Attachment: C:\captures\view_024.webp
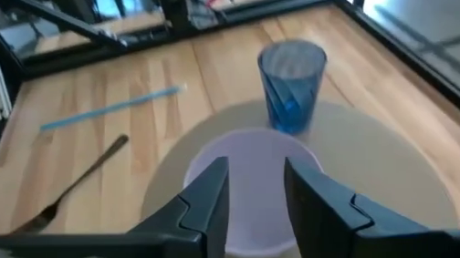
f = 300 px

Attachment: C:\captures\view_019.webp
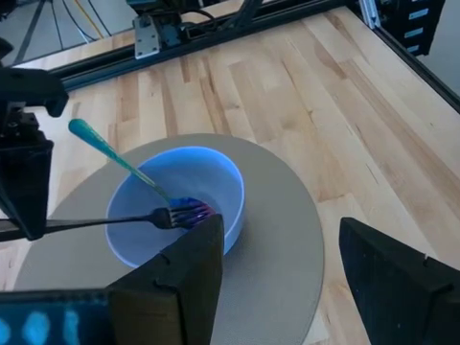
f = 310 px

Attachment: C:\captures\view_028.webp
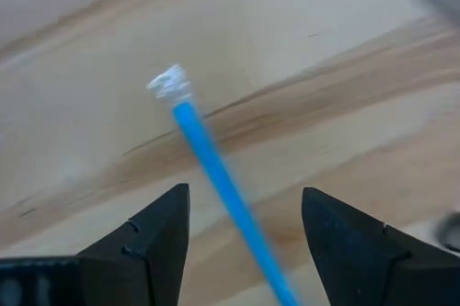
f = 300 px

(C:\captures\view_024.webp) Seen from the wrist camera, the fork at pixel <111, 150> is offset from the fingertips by 20.7 cm to the left.
